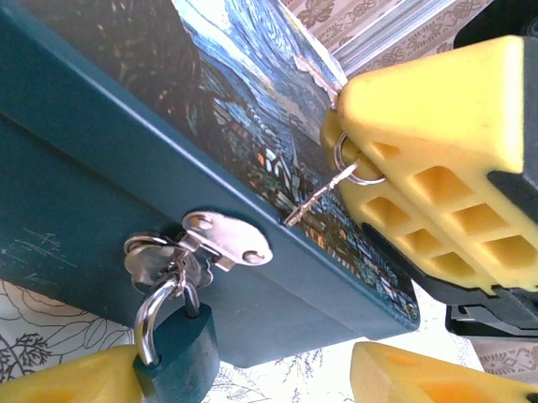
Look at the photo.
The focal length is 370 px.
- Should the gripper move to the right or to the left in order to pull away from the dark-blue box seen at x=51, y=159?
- right
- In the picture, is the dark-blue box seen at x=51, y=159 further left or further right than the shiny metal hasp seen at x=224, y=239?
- left
